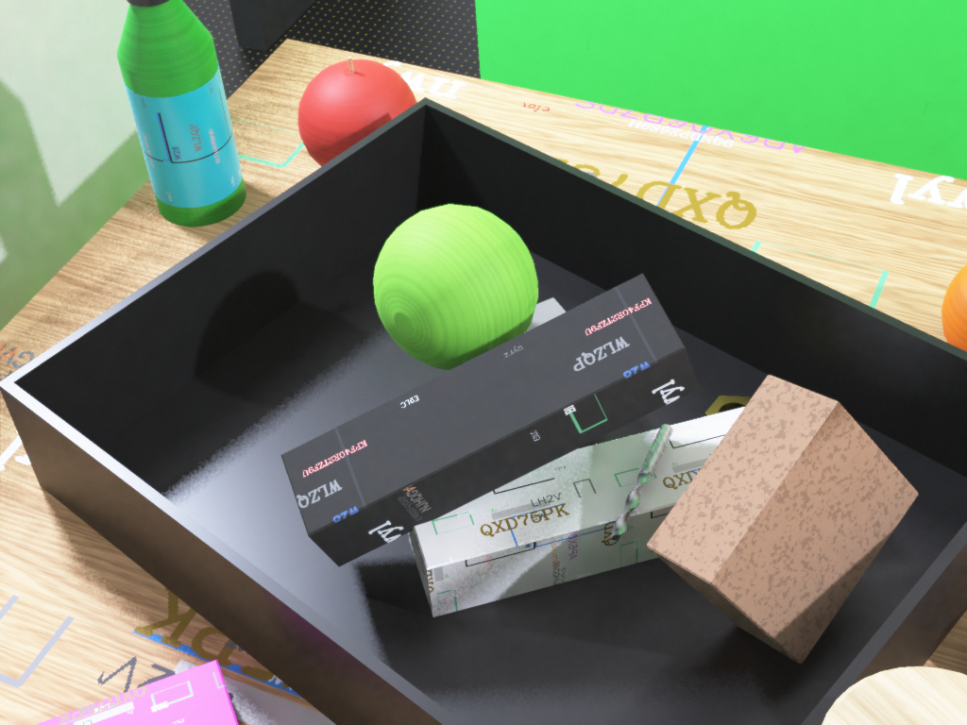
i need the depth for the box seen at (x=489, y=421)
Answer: 25.1 inches
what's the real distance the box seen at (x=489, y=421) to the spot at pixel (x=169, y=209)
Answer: 13.4 inches
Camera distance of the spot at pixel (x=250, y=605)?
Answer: 24.6 inches
